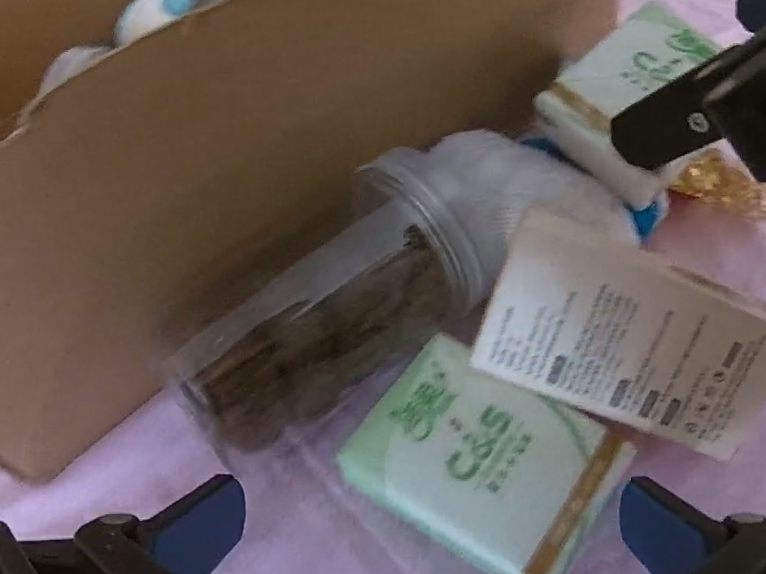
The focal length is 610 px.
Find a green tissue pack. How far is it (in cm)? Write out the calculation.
Pixel: (503, 472)
Opposite edges: (383, 398), (589, 526)
Size in the image = √((589 − 383)² + (526 − 398)²) = 243 px
Physical size ≈ 5.9 cm
Depth = focal length × physical size / size in the image = 610 × 5.9 / 243 = 14.8 cm
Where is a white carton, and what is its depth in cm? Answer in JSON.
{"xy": [598, 325], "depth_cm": 13.7}
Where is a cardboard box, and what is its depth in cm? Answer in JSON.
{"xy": [6, 281], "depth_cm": 11.1}
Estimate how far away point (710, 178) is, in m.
0.198
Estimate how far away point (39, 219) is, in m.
0.108
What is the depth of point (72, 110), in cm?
9.8
